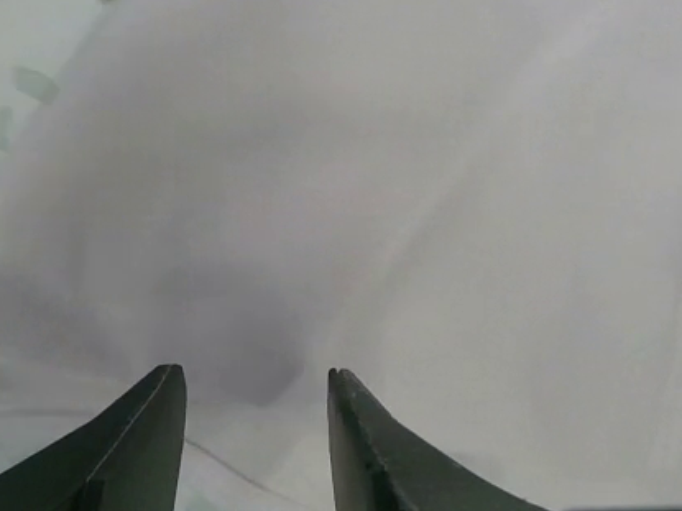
The white cloth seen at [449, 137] on the left side of the tool?
=> No.
Determine if the end effector, advanced 5 inches along its pointing direction, would still be short of the white cloth.
=> No.
